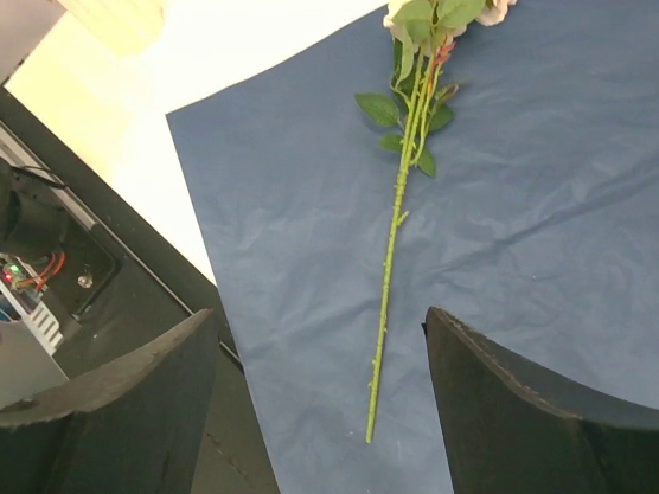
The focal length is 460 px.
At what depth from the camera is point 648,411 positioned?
0.07m

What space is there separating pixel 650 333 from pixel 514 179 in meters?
0.15

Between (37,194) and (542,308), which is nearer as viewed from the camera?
(542,308)

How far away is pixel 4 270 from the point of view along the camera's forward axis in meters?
0.51

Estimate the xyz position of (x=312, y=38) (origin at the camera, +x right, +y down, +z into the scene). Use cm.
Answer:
(-1.8, -21.4, 48.1)

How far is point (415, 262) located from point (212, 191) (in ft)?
0.70

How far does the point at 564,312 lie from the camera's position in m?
0.34

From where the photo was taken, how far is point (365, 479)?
34.6 cm

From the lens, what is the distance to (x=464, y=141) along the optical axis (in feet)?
1.32

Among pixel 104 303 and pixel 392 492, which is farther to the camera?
pixel 104 303

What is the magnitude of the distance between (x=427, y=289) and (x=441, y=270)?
0.76 inches

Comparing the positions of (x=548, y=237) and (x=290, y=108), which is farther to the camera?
(x=290, y=108)

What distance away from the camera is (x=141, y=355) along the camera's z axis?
10.1 cm

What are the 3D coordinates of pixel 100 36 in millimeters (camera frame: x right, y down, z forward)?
(-262, -240, 530)

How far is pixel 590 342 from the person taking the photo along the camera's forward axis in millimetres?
332

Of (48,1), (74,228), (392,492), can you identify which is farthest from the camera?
(48,1)

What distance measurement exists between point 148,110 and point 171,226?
0.487 ft

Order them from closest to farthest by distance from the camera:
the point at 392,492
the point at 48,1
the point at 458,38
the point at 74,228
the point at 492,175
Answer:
the point at 392,492 < the point at 492,175 < the point at 458,38 < the point at 74,228 < the point at 48,1

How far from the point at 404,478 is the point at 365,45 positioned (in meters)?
0.39

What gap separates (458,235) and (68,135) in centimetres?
46.3

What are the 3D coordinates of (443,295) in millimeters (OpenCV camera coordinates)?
(92, 39, 371)

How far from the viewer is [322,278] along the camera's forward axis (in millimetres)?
403

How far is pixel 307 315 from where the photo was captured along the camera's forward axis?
15.62 inches
